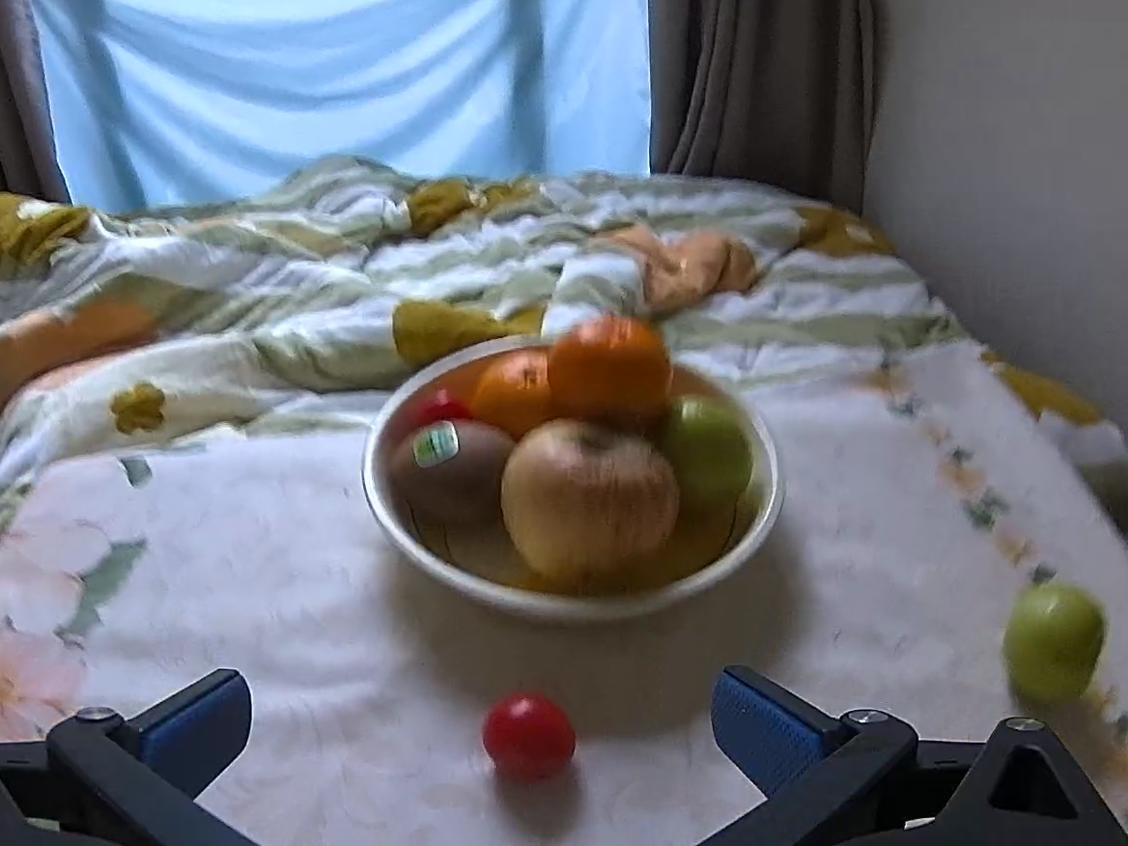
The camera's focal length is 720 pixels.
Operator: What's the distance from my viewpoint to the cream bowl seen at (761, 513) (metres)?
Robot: about 0.297 metres
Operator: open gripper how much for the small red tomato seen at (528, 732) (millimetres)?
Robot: about 31 millimetres
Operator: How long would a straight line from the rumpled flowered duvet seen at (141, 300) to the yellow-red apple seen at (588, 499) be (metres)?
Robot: about 0.783 metres
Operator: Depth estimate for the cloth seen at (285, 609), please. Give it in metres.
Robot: about 0.312 metres
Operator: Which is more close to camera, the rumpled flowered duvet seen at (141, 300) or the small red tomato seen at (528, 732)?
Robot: the small red tomato
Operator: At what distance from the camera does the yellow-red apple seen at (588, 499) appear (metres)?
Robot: about 0.266 metres
